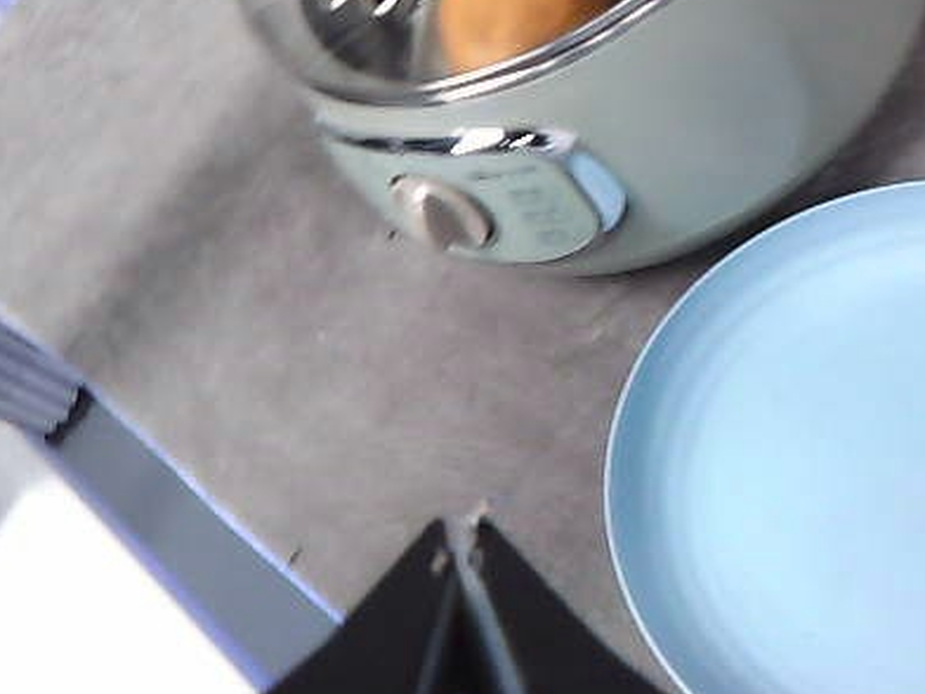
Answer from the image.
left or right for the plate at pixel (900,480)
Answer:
right
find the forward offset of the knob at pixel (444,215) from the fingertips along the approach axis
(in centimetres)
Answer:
25.4
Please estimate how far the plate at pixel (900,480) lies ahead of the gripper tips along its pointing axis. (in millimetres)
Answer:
189
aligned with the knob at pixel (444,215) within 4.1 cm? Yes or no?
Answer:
Yes.
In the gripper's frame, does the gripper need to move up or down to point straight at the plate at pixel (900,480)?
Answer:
down
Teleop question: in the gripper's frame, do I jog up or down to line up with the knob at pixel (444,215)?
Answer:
down
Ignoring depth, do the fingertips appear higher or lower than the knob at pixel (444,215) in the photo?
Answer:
Lower.
